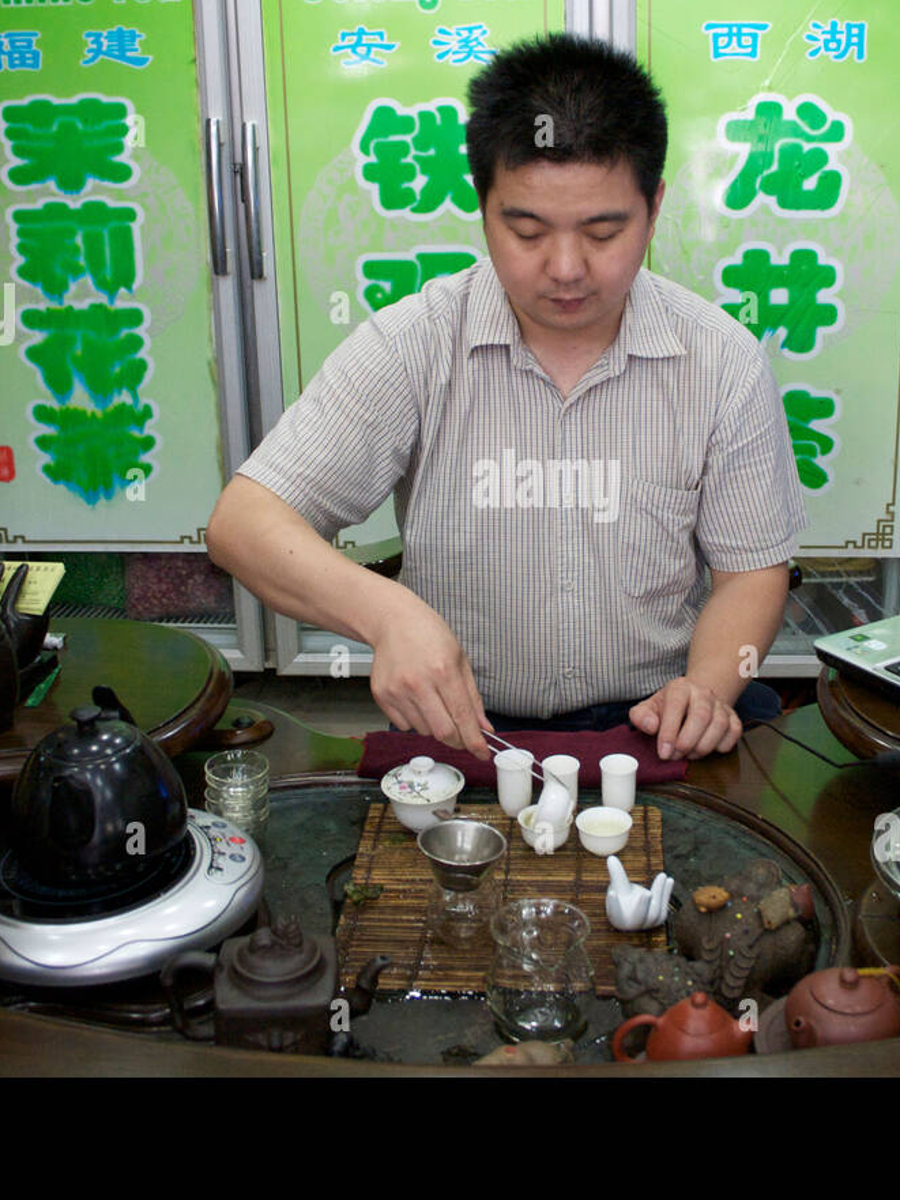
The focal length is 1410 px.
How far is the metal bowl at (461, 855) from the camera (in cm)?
140.9
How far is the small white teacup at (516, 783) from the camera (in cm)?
152.8
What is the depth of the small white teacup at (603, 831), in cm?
146.4
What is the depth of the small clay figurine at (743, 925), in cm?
124.9
